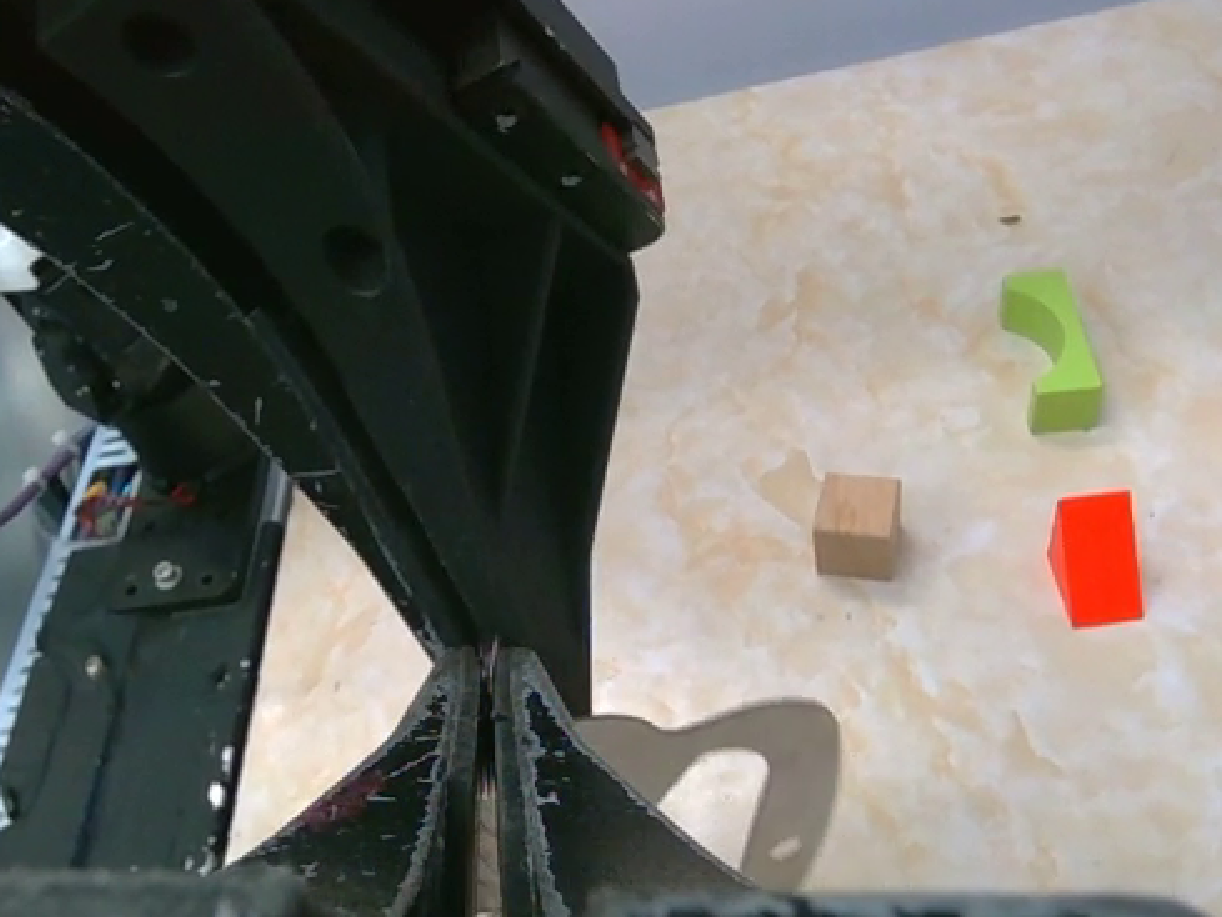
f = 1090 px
The red block seen at (1093, 553) — how wide is it in reality? Answer in a sentence.

The physical width of the red block seen at (1093, 553) comes out to 0.029 metres.

The wooden cube seen at (863, 498): how wide? Answer in a sentence.

The wooden cube seen at (863, 498) has a width of 0.032 metres.

wondering how long the red block seen at (1093, 553) is
Answer in a sentence.

The physical length of the red block seen at (1093, 553) comes to roughly 0.049 metres.

Which one is closer to the lens, the red block seen at (1093, 553) or the curved green block seen at (1040, 316), in this image? Answer in a sentence.

Checking the red block seen at (1093, 553) against the curved green block seen at (1040, 316), the one with less depth is the red block.

